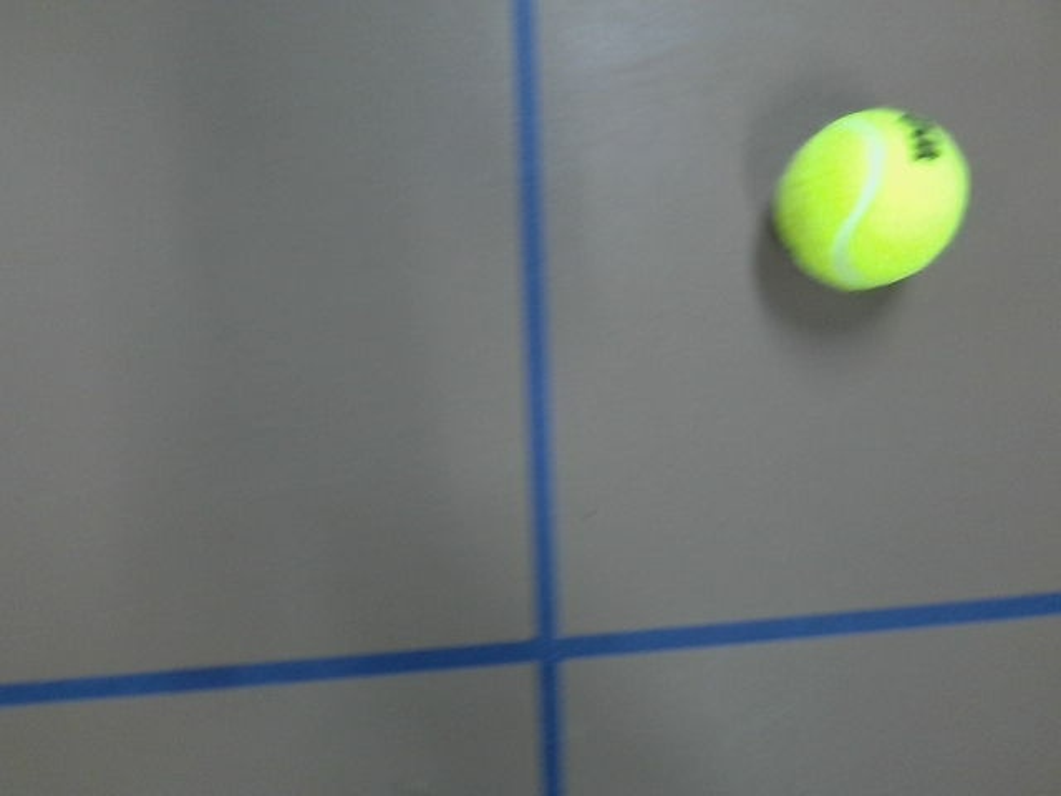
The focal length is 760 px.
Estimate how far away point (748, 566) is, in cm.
34.0
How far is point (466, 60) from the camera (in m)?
0.34
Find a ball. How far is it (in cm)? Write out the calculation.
Pixel: (871, 199)
Opposite edges: (811, 138), (933, 260)
Size in the image = √((933 - 811)² + (260 - 138)²) = 173 px
Physical size ≈ 6.7 cm
Depth = focal length × physical size / size in the image = 760 × 6.7 / 173 = 29.4 cm
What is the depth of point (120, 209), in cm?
33.6
